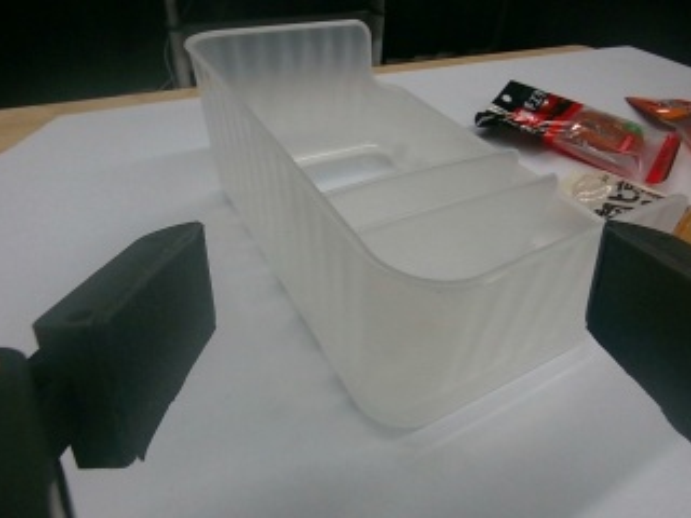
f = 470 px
Q1. How far is the spot at pixel (540, 331) from where the picture was taken (meters)?
A1. roughly 0.175 metres

Q2. i need the depth for the spot at pixel (320, 31)
In meters, please.
A2. roughly 0.296 metres

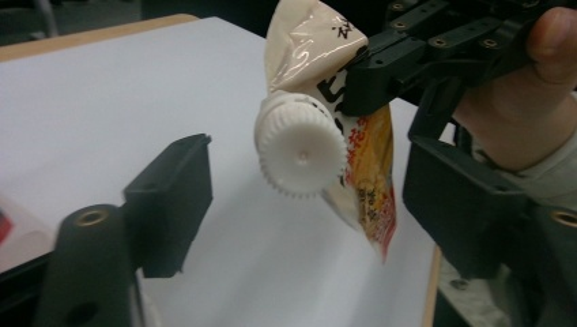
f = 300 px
Q3. How far is the spot at pixel (30, 141) from where the picture was taken (meters)?
A3. roughly 0.266 metres

Q4. i need the depth for the spot at pixel (218, 273)
In meters, please.
A4. roughly 0.219 metres

